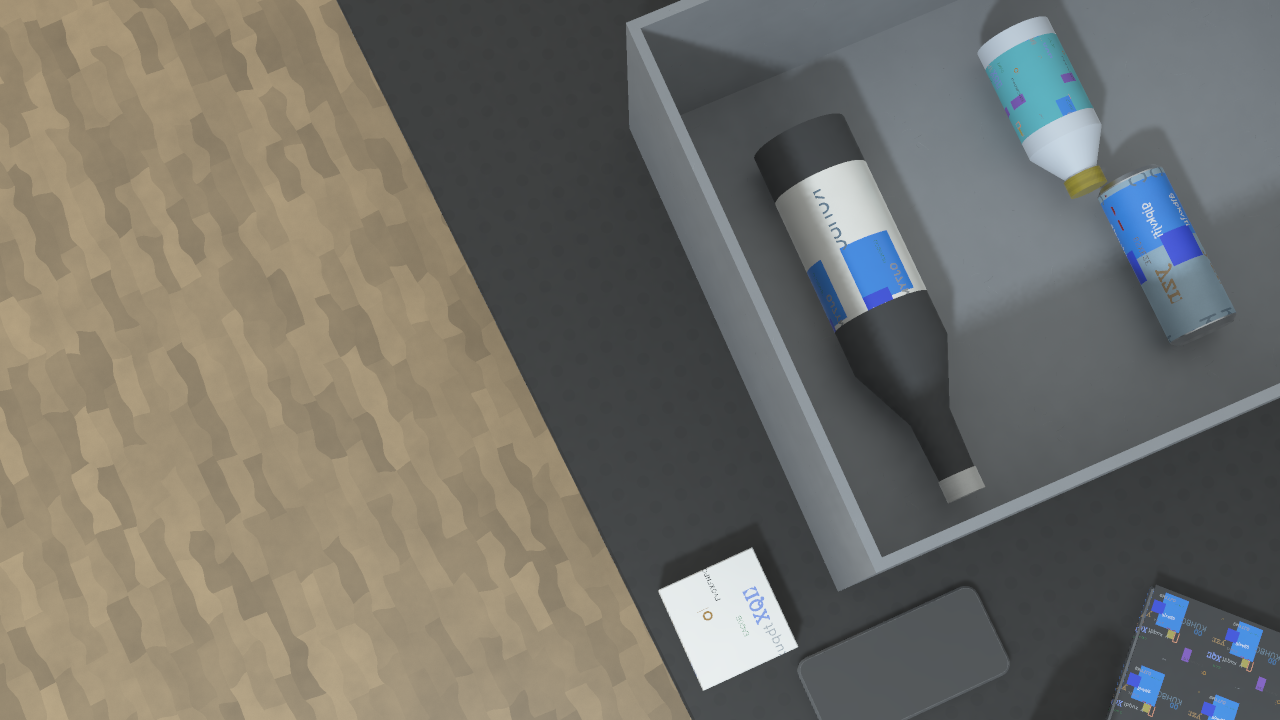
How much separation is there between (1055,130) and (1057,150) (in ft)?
0.051

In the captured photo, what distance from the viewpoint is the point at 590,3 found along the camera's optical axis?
138.2 cm

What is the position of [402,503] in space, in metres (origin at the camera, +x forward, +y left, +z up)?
(2.022, 0.281, -0.170)

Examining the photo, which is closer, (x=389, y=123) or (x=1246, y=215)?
(x=1246, y=215)

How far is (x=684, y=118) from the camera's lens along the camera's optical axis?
1.360m

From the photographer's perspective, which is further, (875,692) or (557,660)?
(557,660)

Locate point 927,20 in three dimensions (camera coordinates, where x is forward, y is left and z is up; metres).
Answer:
(1.374, -0.232, 0.273)

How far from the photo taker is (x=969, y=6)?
1377mm

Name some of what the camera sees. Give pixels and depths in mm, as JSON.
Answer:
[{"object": "phone", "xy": [907, 662], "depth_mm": 1274}, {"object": "bottle", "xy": [868, 285], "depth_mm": 1257}]

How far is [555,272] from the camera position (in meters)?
1.340

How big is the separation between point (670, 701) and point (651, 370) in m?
0.759

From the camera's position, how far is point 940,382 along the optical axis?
49.63 inches

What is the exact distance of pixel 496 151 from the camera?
1359mm

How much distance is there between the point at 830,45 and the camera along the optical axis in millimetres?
1351

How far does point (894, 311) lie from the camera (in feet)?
4.108

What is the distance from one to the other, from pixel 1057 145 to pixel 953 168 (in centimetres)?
8.8

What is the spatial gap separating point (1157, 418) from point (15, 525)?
1347 mm
